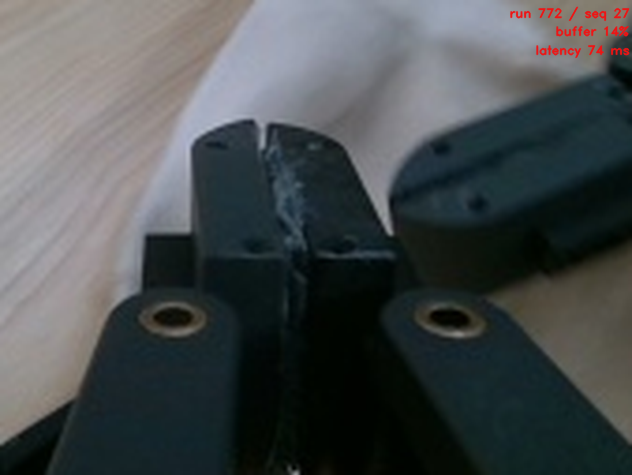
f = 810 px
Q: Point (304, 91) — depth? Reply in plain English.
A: Seen from the camera, point (304, 91) lies at a depth of 7.1 inches.
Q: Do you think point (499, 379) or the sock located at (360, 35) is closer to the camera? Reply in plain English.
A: Comparing point (499, 379) and the sock located at (360, 35), the smaller distance from the camera belongs to point (499, 379).
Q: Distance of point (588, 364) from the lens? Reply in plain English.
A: Judging by eye, point (588, 364) is 7.5 inches from the camera.
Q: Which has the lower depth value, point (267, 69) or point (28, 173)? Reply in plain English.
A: In the depth comparison of point (267, 69) and point (28, 173), the closer one is point (28, 173).
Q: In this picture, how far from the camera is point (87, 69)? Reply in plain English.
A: Point (87, 69) lies at roughly 6.6 inches from the camera.
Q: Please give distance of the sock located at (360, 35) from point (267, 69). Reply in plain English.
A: The real-world distance between the sock located at (360, 35) and point (267, 69) is approximately 1.1 inches.
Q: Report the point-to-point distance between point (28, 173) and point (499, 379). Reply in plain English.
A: The distance of point (28, 173) from point (499, 379) is about 4.3 inches.
